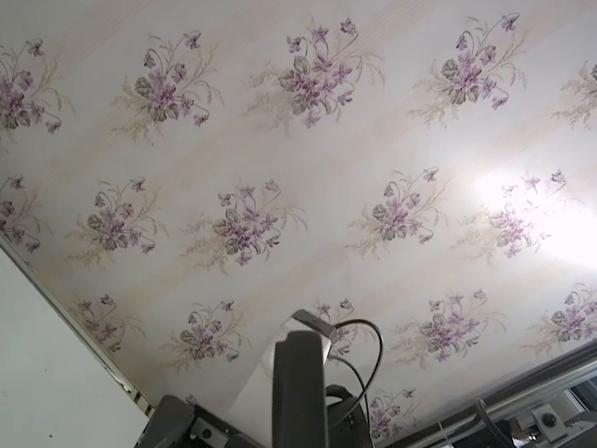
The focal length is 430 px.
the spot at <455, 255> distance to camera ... 28.4in.
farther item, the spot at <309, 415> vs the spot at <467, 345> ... The spot at <467, 345>.
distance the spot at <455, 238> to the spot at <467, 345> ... 7.6in.
